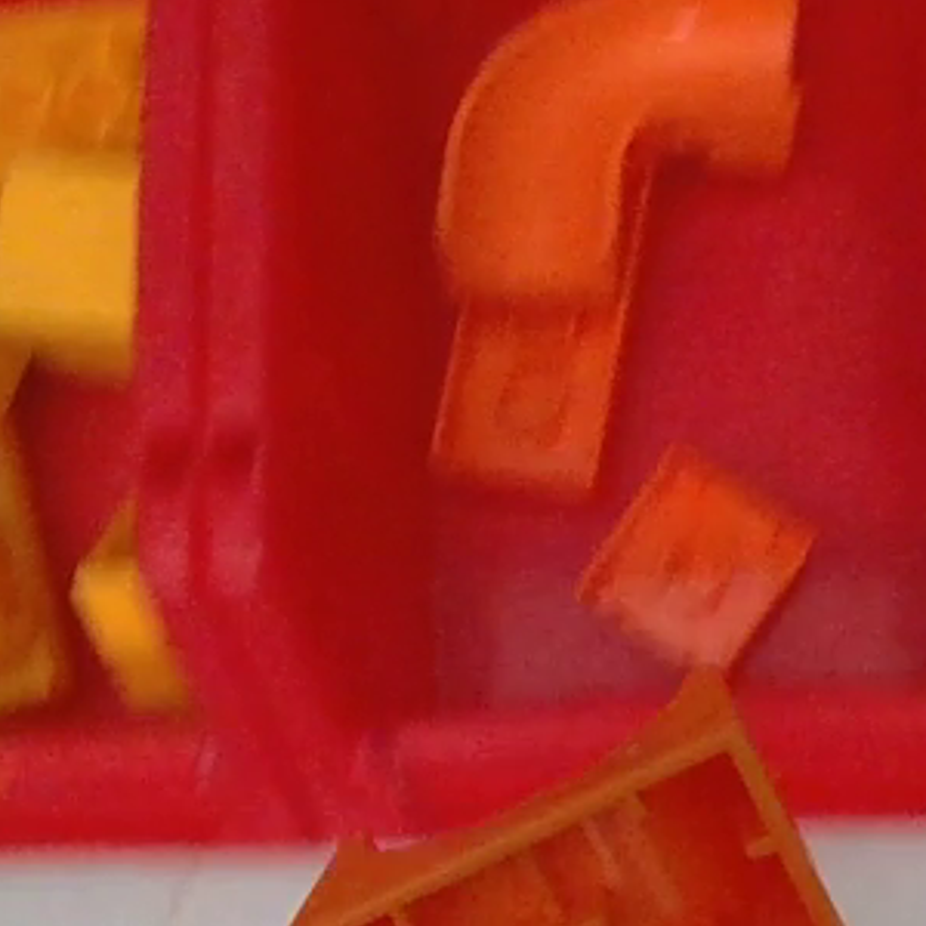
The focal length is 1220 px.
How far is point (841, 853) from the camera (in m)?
0.225
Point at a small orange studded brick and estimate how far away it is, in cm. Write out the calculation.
Location: (699, 560)
Endpoints: (646, 641), (747, 490)
Size in the image = sqrt((747 - 646)^2 + (641 - 490)^2) = 182 px
Physical size ≈ 3.4 cm
Distance from the camera = focal length * physical size / size in the image = 1220 * 3.4 / 182 = 22.8 cm
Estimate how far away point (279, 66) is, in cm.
17.6
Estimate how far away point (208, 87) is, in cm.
17.4
